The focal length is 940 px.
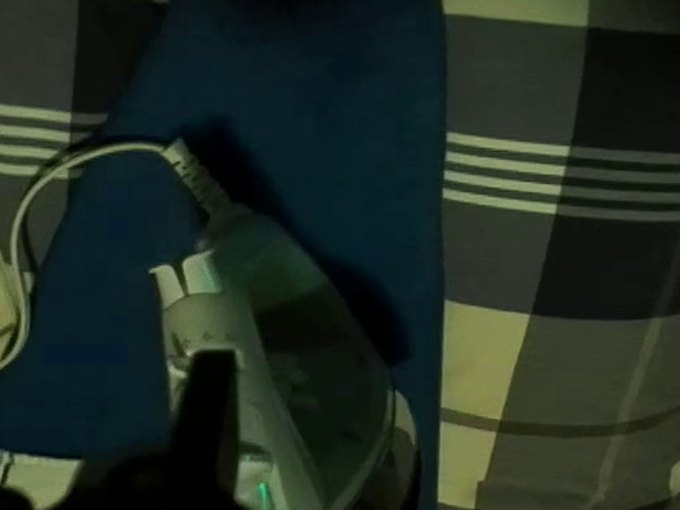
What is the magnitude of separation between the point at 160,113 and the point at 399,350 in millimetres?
182

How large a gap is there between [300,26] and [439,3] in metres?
0.068

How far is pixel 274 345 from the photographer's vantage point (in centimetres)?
35.8

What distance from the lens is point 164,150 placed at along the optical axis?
46.2 centimetres

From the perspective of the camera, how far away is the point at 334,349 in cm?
40.5

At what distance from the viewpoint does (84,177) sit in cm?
48.0

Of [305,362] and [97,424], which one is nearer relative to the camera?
[305,362]

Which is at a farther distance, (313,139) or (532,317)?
(532,317)

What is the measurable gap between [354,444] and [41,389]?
0.808 feet

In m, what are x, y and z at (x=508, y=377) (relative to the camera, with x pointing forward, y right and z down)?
(0.541, 0.096, 0.070)

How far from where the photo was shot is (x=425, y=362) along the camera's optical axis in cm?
52.6

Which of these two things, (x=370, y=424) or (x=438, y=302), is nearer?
(x=370, y=424)

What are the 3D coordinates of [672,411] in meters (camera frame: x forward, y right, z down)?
(0.586, 0.204, 0.096)

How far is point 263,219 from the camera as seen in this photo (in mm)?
463

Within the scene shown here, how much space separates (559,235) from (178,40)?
220 millimetres

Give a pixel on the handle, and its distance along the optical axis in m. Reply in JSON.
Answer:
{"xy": [204, 309], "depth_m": 0.334}

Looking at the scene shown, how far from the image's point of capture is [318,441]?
0.342 meters

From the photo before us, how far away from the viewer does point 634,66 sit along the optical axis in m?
0.475
